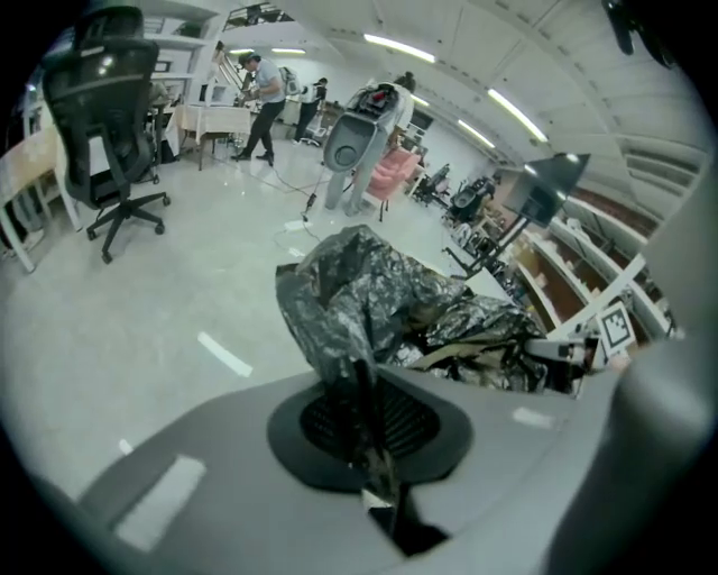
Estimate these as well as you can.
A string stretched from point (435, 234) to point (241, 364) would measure 3.096 m.
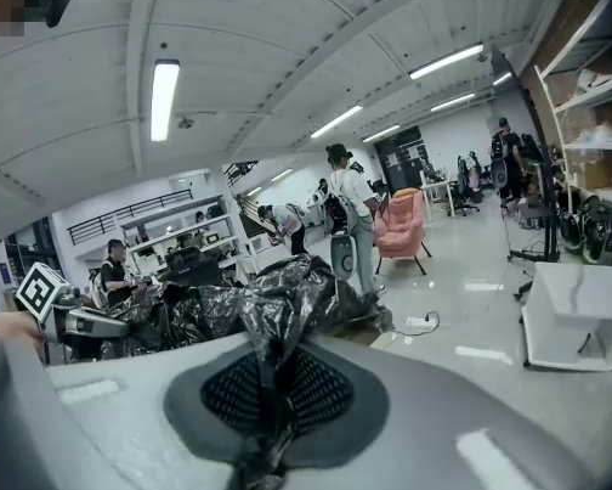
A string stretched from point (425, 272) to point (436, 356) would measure 1.202 m.
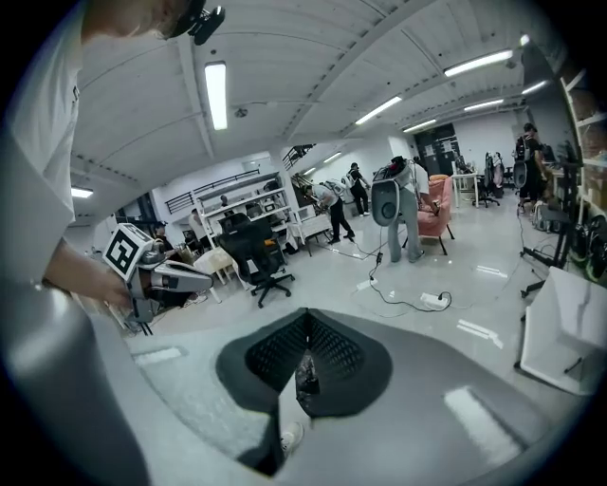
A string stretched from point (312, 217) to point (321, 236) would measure 1.103 m.
